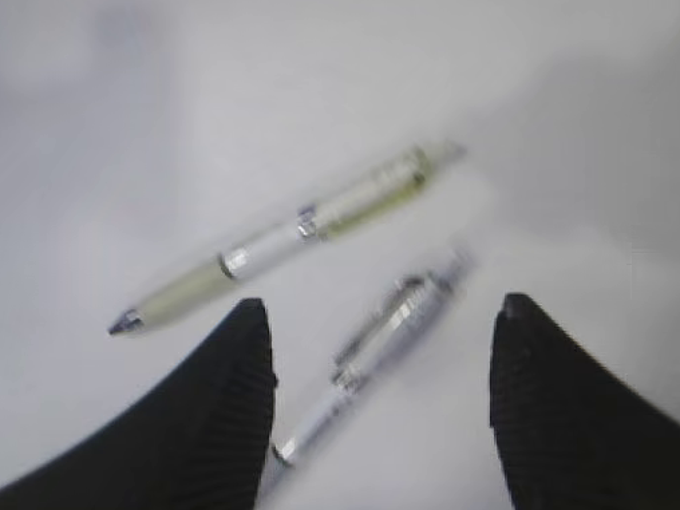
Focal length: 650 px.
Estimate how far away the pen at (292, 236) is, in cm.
25.2
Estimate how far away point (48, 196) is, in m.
0.281
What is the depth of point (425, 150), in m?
0.245
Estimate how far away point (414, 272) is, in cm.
23.9
